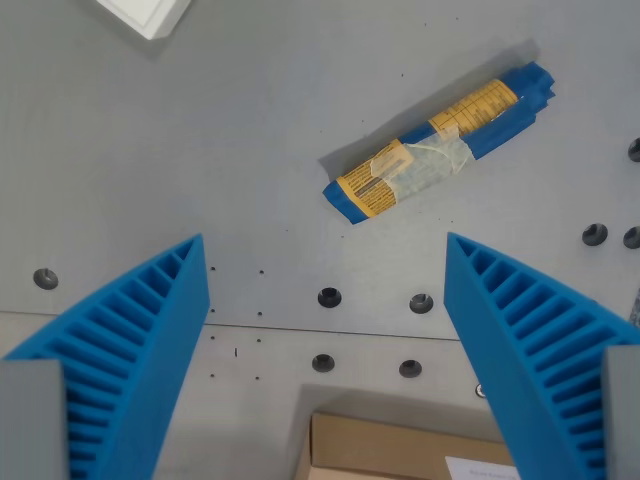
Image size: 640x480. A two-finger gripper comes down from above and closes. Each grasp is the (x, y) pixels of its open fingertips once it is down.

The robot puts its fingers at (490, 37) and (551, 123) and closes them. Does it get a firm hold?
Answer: No

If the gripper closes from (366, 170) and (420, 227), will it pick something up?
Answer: No

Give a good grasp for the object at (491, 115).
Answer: [[414, 106], [455, 177]]

